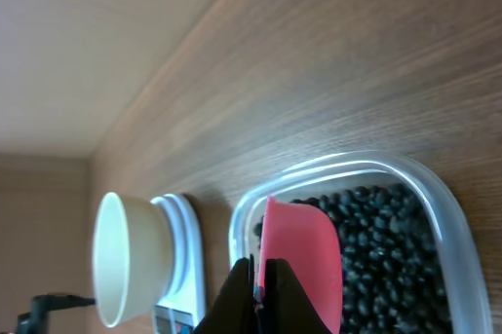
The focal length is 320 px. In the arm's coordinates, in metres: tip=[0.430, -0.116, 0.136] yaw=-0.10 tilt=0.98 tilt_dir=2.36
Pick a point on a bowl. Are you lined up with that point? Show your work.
Bowl: at (335, 172)
Going straight down, the gripper lands at: (430, 239)
Error right in the picture ≈ -0.031 m
Error up in the picture ≈ 0.036 m
Picture right, in the arm's axes = (cos(yaw), sin(yaw)) = (cos(-0.10), sin(-0.10)) = (0.995, -0.100)
Picture up, in the arm's axes = (-sin(yaw), cos(yaw)) = (0.100, 0.995)
Move = error right × picture right + error up × picture up = -0.031 × (0.995, -0.100) + 0.036 × (0.100, 0.995) = (-0.027, 0.039) m
New position = tip + move = (0.430, -0.116) + (-0.027, 0.039) = (0.403, -0.077) m
Distance to move = √((-0.027)² + 0.039²) = 0.047 m
Lined up (within 0.02 m)? 0.047 ≥ 0.02, so no
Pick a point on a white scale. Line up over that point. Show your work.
White scale: at (179, 311)
Going straight down, the gripper lands at: (430, 239)
Error right in the picture ≈ -0.331 m
Error up in the picture ≈ -0.130 m
Picture right, in the arm's axes = (cos(yaw), sin(yaw)) = (cos(-0.10), sin(-0.10)) = (0.995, -0.100)
Picture up, in the arm's axes = (-sin(yaw), cos(yaw)) = (0.100, 0.995)
Move = error right × picture right + error up × picture up = -0.331 × (0.995, -0.100) + (-0.130) × (0.100, 0.995) = (-0.342, -0.096) m
New position = tip + move = (0.430, -0.116) + (-0.342, -0.096) = (0.088, -0.212) m
Distance to move = √((-0.342)² + (-0.096)²) = 0.355 m
Already lined up (within 0.02 m)? 0.355 ≥ 0.02, so no
